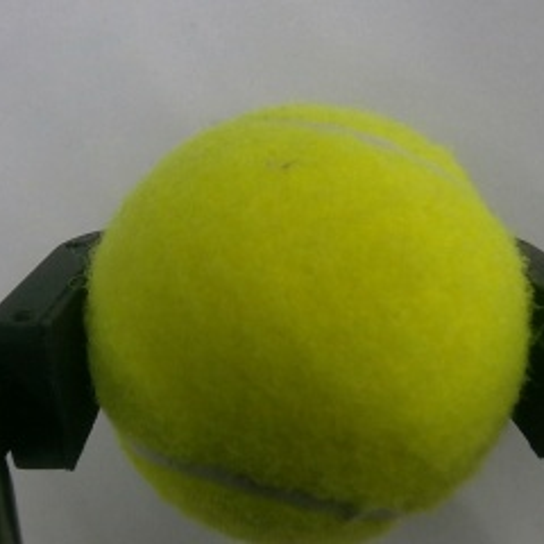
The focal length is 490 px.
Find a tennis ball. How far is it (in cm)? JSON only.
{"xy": [309, 302], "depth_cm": 6.4}
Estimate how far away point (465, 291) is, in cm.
6.7
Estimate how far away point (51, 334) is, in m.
0.072
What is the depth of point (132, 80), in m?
0.117
